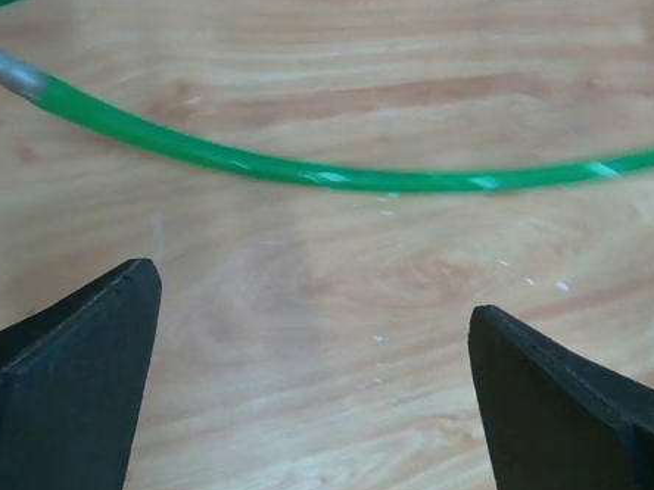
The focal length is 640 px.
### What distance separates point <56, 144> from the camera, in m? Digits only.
0.275

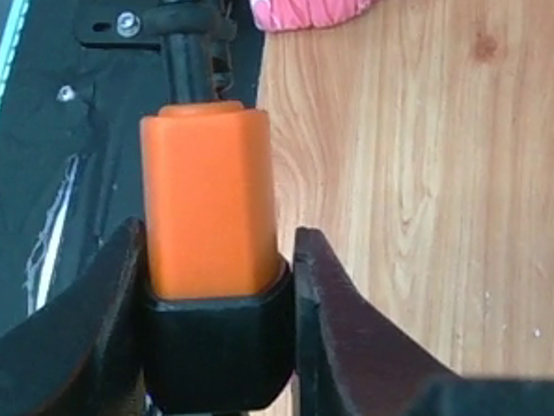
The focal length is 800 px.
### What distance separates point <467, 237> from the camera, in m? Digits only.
0.373

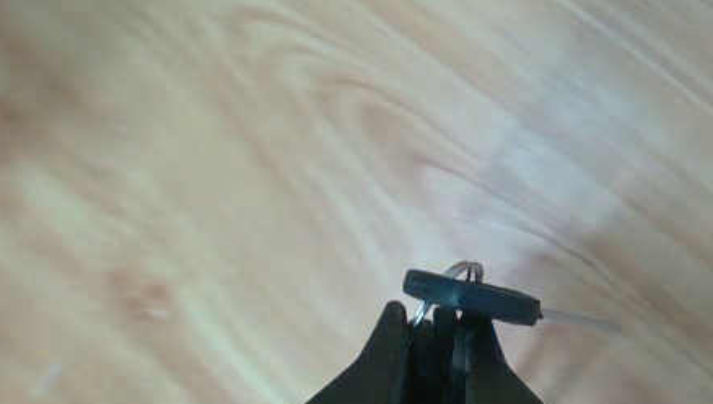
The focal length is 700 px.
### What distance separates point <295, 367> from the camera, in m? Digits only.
0.226

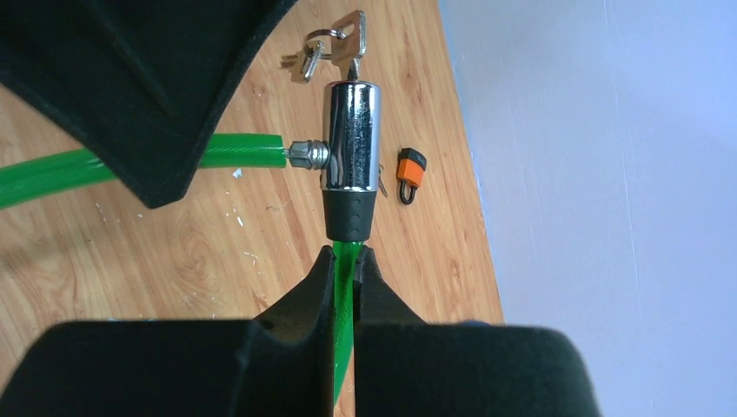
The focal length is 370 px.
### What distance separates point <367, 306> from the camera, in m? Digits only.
0.085

